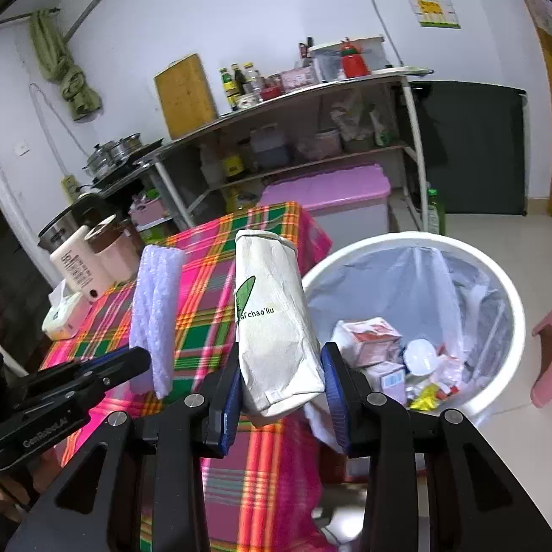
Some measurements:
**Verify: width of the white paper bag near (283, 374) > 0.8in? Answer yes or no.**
Yes

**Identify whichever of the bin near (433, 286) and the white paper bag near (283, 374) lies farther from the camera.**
The bin

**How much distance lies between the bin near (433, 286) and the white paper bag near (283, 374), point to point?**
27.5cm

